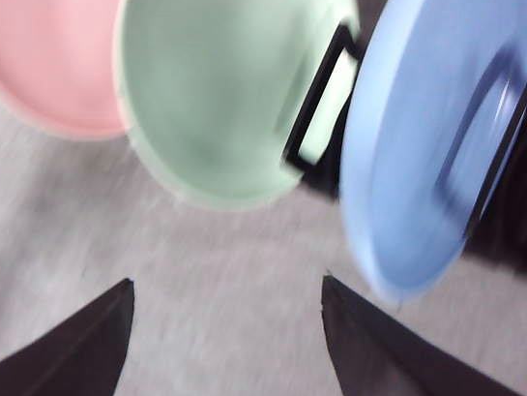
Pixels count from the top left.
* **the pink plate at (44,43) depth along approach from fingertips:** 29.3 cm
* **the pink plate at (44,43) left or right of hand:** Left
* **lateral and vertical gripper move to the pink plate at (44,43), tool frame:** 15.6 cm left; 5.1 cm up
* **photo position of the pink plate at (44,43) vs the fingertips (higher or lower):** Higher
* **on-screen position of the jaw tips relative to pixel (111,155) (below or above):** Below
